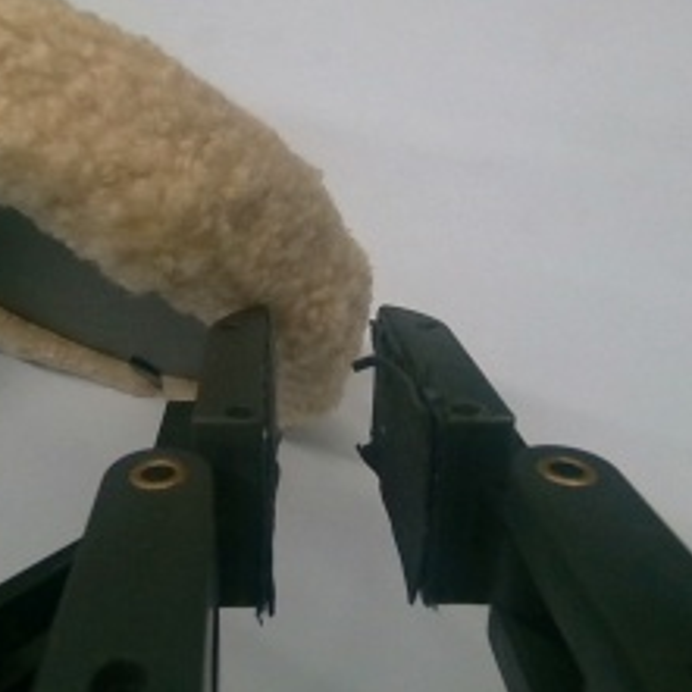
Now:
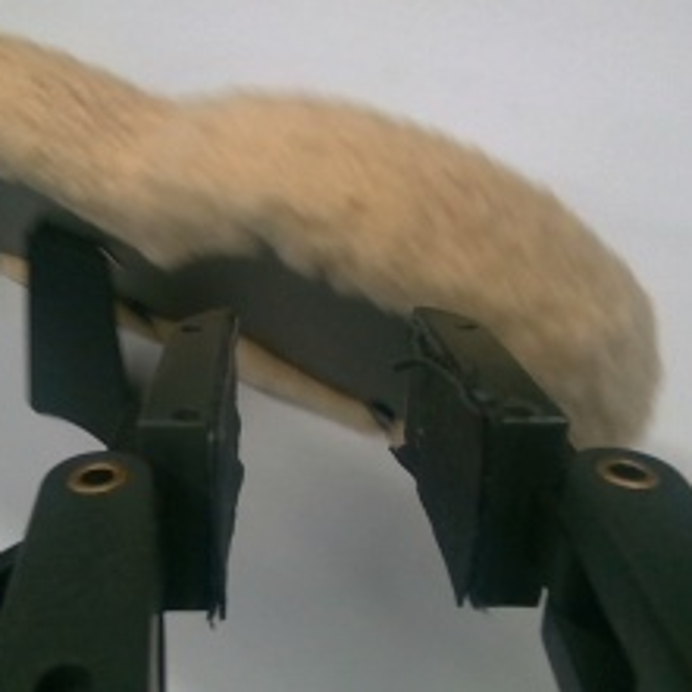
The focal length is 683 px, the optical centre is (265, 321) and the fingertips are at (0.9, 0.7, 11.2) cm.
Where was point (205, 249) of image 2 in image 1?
out of view
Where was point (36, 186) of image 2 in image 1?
out of view
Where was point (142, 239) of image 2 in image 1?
out of view
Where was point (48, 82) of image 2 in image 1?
out of view
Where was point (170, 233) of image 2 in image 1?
out of view
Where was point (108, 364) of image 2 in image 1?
out of view
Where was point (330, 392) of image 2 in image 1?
[95, 355]
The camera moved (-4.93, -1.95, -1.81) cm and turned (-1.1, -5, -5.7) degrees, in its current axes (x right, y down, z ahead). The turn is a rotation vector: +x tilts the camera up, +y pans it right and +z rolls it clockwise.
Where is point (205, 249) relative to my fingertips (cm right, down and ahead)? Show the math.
Same point in image 1: out of view, so can't triangulate
Depth by eye ≈ 13.6 cm
Right of the camera = (x - centre x) · depth / focal length = (205 - 265) · 13.6 / 683 = -1.2 cm
Down from the camera = (y - centre y) · depth / focal length = (249 - 321) · 13.6 / 683 = -1.4 cm
From the fingertips = (right, down, depth) - fingertips = (-1.2, -1.4, 13.6) - (0.9, 0.7, 11.2) = (-2.1, -2.1, 2.4) cm
Between the fingers? no
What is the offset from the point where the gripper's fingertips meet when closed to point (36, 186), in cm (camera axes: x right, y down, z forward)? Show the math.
Same point in image 1: out of view, so can't triangulate
Depth by eye ≈ 15.2 cm
Right of the camera = (x - centre x) · depth / focal length = (36 - 265) · 15.2 / 683 = -5.1 cm
Down from the camera = (y - centre y) · depth / focal length = (186 - 321) · 15.2 / 683 = -3.0 cm
From the fingertips = (right, down, depth) - fingertips = (-5.1, -3.0, 15.2) - (0.9, 0.7, 11.2) = (-6.0, -3.7, 4.0) cm
Between the fingers? no
